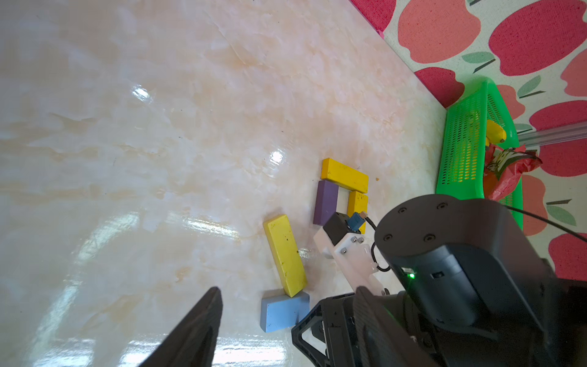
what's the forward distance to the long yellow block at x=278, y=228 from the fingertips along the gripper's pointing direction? Still 13.3 cm.
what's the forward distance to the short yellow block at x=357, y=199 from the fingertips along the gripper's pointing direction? Still 21.8 cm.
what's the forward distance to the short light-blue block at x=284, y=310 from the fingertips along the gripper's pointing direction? Still 8.5 cm.
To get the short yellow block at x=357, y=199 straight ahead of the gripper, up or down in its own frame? Go down.
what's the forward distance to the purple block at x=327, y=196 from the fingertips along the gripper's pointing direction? Still 19.0 cm.
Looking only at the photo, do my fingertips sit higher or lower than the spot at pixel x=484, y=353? In the photo, the fingertips appear higher than the spot at pixel x=484, y=353.
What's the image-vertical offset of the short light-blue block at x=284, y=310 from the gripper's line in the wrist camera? Approximately 14.3 cm down.
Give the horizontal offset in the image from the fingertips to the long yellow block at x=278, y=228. Looks like 1.5 cm left.
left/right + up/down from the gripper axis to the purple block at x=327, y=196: Shift 5.3 cm right and 6.4 cm down.
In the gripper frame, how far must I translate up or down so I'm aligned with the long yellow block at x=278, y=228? Shift 7.1 cm down.
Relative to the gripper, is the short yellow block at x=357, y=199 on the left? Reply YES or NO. NO
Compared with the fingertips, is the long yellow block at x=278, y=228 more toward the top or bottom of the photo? The long yellow block at x=278, y=228 is nearer the top of the photo than the fingertips.
